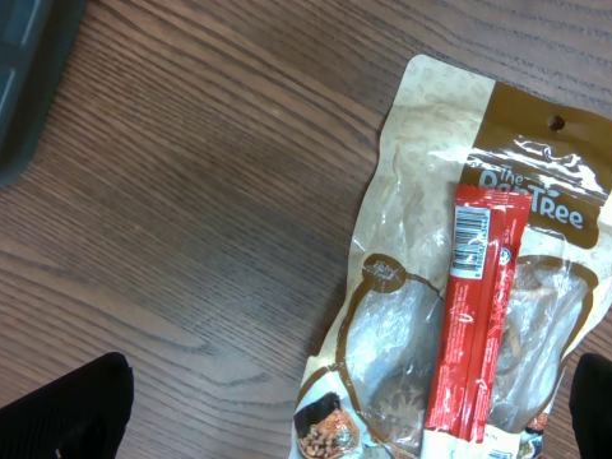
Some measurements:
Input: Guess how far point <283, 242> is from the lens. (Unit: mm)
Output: Somewhere near 232 mm.
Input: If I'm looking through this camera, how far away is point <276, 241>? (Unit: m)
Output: It's roughly 0.232 m from the lens.
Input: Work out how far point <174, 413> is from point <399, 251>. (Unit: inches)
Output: Looks like 7.0 in.
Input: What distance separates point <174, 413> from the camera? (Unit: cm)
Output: Maybe 26.8 cm.
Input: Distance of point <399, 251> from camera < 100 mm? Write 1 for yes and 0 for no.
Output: 0
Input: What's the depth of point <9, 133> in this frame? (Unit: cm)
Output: Roughly 20.5 cm from the viewpoint.
